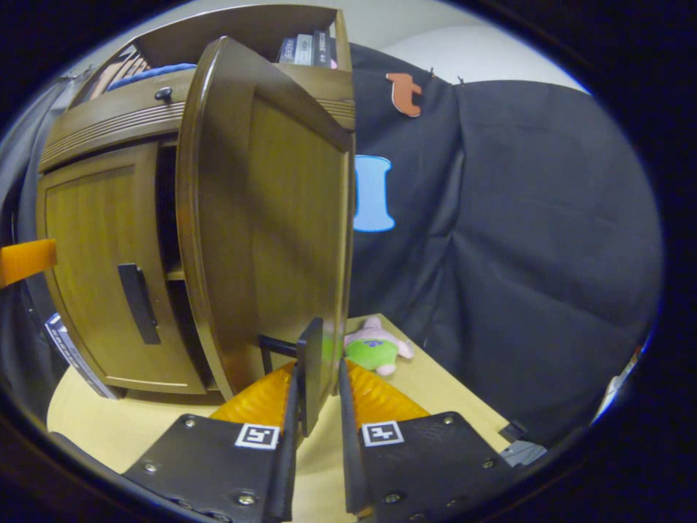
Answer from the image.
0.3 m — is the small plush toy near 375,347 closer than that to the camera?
No.

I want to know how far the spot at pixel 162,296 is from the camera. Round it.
0.25 m.

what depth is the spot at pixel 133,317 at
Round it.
0.23 m.

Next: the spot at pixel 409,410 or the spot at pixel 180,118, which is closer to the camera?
The spot at pixel 409,410.

